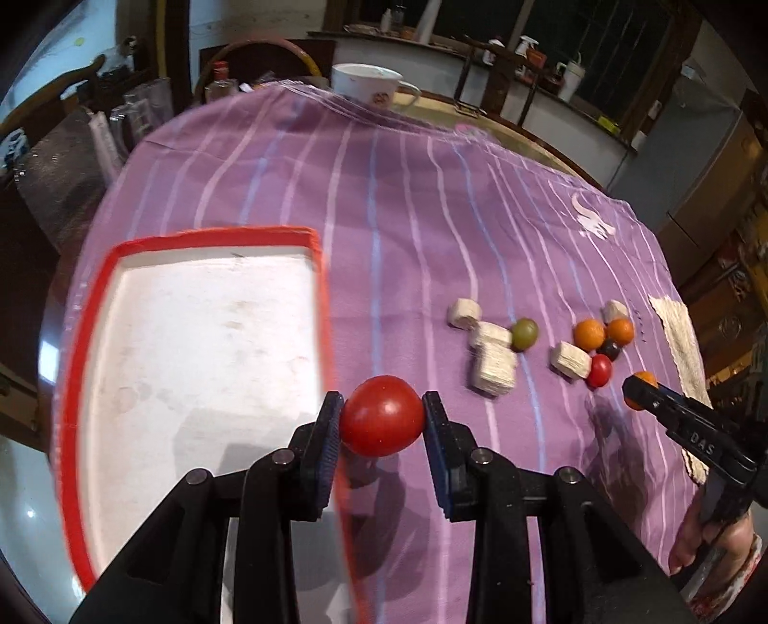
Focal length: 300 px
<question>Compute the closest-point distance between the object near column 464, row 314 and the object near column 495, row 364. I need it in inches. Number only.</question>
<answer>1</answer>
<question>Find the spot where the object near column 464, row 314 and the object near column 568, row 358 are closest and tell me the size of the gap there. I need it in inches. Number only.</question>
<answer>3</answer>
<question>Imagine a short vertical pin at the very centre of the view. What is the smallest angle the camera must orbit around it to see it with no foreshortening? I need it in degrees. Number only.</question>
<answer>57</answer>
